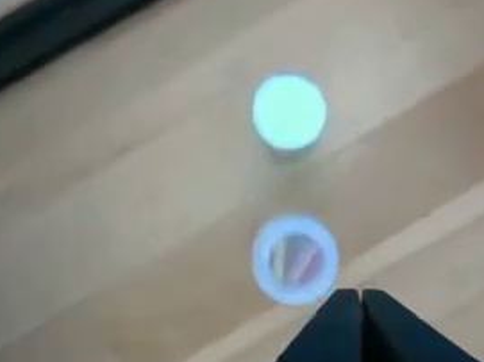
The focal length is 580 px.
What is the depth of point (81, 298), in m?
0.264
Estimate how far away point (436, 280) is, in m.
0.271
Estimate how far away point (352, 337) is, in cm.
8.1
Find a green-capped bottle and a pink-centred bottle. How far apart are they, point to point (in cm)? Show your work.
Green-capped bottle: at (288, 111), depth ≈ 20.3 cm
Pink-centred bottle: at (297, 259), depth ≈ 21.0 cm
Gap in the image plane ≈ 5.3 cm
Depth gap = 21.0 − 20.3 = 0.7 cm
Total distance = √(gap in the image plane² + depth gap²) = √(5.3² + 0.7²) = 5.3 cm
